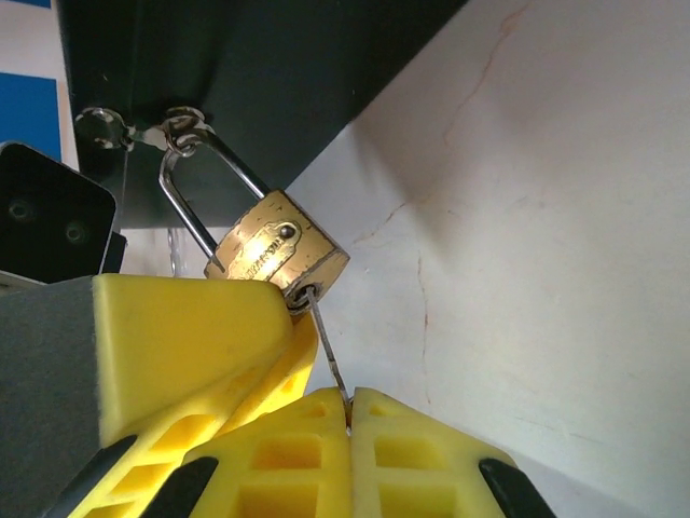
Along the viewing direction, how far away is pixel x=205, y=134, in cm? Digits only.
13.0
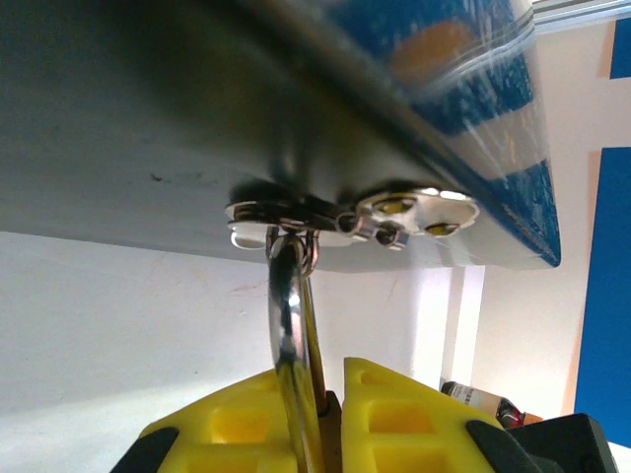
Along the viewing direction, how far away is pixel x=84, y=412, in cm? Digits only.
12.5
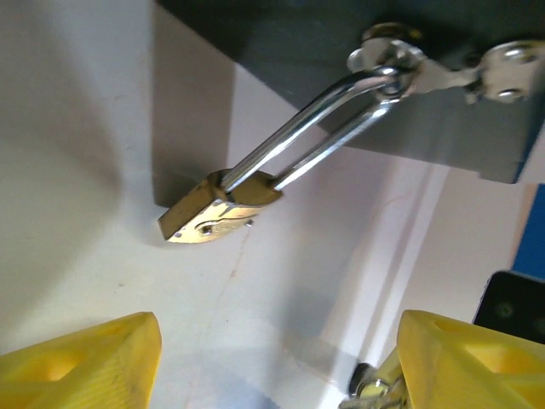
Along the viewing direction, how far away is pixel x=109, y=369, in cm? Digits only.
6.8
